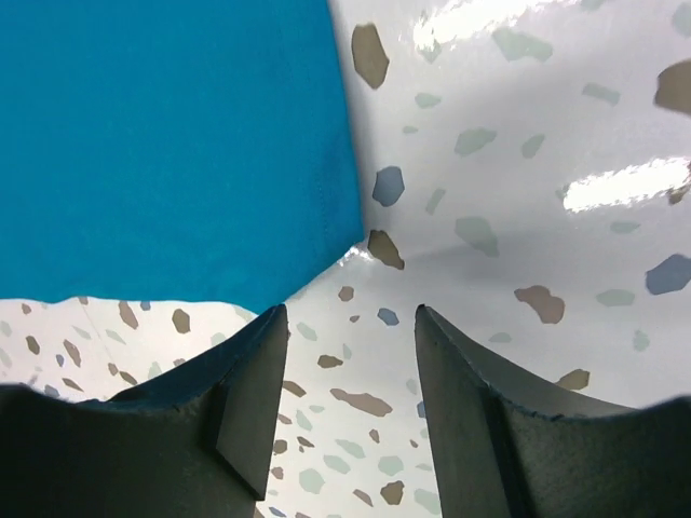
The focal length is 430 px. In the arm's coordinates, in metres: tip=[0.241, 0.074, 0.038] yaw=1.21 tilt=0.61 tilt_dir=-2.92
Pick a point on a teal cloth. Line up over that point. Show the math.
Teal cloth: at (178, 162)
Going straight down, the gripper lands at: (379, 281)
Offset right in the image ~ -0.093 m
Offset up in the image ~ 0.044 m
Image right, in the arm's axes = (cos(yaw), sin(yaw)) = (cos(1.21), sin(1.21)) = (0.353, 0.936)
Image up, in the arm's axes = (-sin(yaw), cos(yaw)) = (-0.936, 0.353)
Move = offset right * image right + offset up * image up = -0.093 * (0.353, 0.936) + 0.044 * (-0.936, 0.353) = (-0.074, -0.072) m
New position = tip + move = (0.241, 0.074) + (-0.074, -0.072) = (0.167, 0.002) m
Distance to move = sqrt((-0.074)**2 + (-0.072)**2) = 0.103 m
Lined up already (within 0.02 m)? 0.103 >= 0.02, so no
